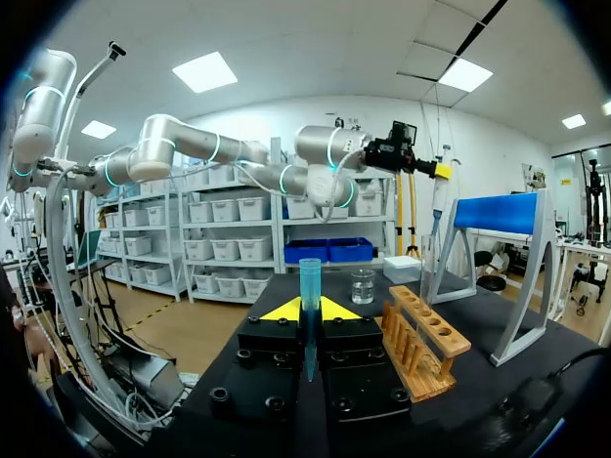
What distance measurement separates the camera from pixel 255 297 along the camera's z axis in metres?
2.069

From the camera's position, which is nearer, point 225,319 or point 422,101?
point 225,319

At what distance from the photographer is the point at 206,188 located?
2.076 m

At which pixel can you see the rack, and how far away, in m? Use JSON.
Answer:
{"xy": [426, 348], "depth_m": 0.259}

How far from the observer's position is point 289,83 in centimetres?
206.9

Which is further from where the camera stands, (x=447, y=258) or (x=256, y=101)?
(x=256, y=101)

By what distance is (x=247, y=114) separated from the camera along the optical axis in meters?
2.483

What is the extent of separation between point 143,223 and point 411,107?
4.190 metres

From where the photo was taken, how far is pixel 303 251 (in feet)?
6.415

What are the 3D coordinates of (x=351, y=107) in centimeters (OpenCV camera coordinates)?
(60.2, -161.2, 236.1)

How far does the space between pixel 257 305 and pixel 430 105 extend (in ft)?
10.890

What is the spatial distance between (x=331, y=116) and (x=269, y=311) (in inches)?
100.78

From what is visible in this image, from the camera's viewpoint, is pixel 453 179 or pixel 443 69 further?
pixel 453 179

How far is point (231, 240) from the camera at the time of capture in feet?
6.783

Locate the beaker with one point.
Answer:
(364, 287)

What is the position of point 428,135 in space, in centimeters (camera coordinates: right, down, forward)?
(171.0, -130.4, 228.7)

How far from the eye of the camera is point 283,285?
0.714 m

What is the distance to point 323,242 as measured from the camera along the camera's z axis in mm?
2356

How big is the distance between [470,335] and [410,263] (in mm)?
379
